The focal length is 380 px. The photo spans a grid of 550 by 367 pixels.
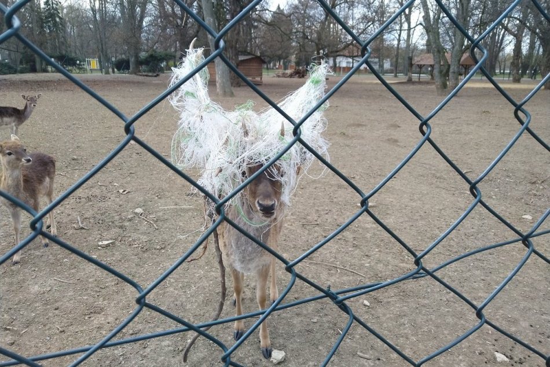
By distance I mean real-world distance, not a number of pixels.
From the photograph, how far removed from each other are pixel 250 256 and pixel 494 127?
33.6ft

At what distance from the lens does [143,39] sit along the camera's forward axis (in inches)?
1528

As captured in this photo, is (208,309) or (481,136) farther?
(481,136)

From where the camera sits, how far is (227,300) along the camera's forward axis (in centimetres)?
339

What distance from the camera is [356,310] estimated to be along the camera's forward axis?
3.20 m

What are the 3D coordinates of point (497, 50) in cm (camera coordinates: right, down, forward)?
(2605, -1566, 4412)

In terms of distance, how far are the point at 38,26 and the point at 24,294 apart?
36.9 metres

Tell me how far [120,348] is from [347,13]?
2667 centimetres

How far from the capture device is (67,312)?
311 cm

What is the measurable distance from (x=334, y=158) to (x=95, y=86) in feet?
56.9

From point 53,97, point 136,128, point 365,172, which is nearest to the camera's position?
point 365,172

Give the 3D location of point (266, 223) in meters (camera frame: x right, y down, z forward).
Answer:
(-0.06, 0.27, 2.51)

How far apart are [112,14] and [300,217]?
148 feet

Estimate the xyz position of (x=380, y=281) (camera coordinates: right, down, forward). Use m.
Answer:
(1.02, 0.94, 3.64)

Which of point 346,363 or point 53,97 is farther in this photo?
point 53,97

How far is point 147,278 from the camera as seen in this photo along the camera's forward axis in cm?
363

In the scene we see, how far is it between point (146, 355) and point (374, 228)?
300cm

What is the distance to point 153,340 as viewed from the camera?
2895 millimetres

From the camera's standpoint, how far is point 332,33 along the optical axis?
93.1 ft

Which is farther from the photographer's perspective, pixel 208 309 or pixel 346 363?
pixel 208 309

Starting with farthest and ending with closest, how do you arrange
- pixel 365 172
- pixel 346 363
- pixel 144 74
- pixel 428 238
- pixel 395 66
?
pixel 395 66
pixel 144 74
pixel 365 172
pixel 428 238
pixel 346 363

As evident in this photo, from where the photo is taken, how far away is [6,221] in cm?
466

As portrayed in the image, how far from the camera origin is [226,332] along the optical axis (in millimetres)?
3006
